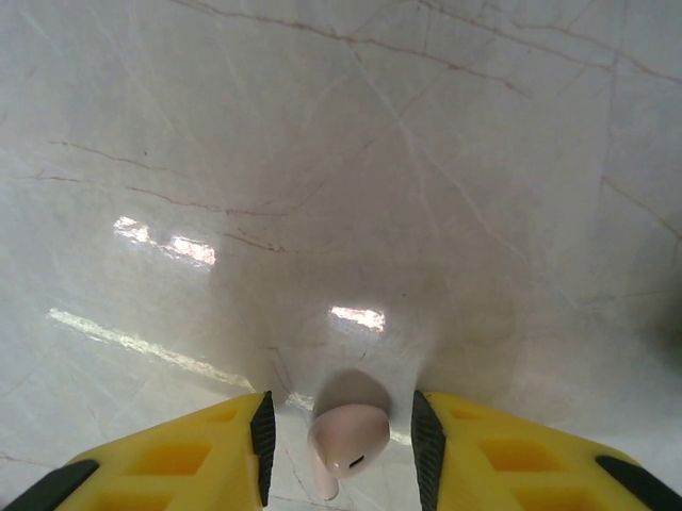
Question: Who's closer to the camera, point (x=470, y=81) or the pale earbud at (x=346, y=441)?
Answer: Point (x=470, y=81)

